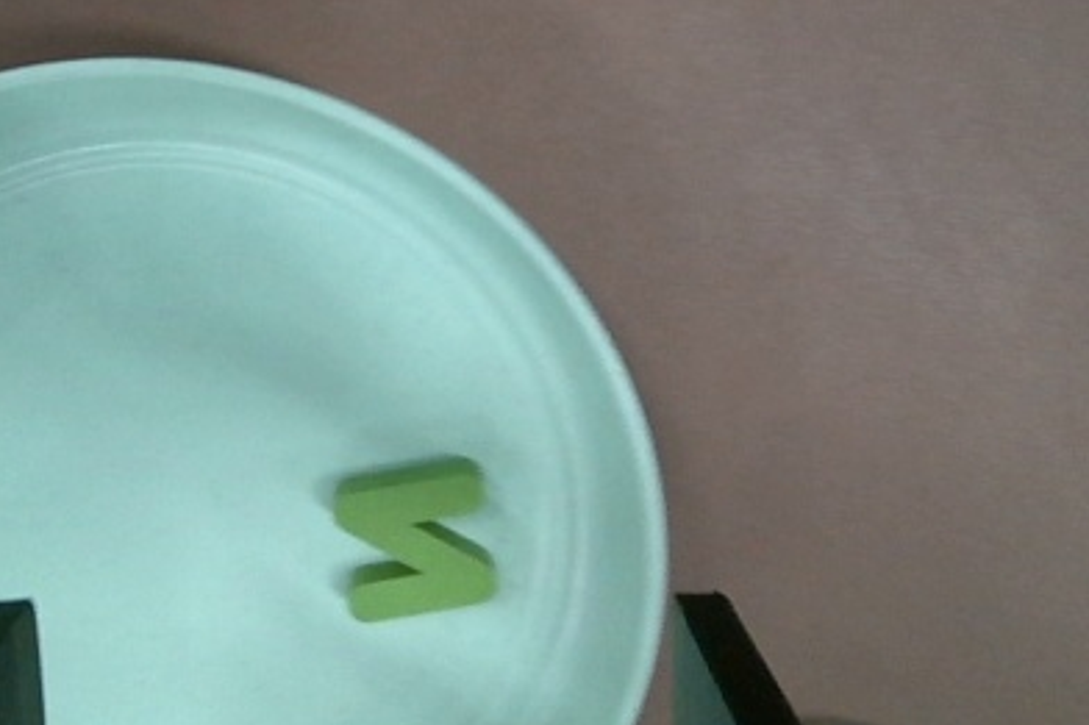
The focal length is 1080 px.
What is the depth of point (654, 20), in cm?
22.1
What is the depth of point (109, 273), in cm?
21.7
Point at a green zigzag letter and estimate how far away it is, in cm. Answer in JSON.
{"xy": [415, 543], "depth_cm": 21.9}
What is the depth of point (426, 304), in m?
0.219
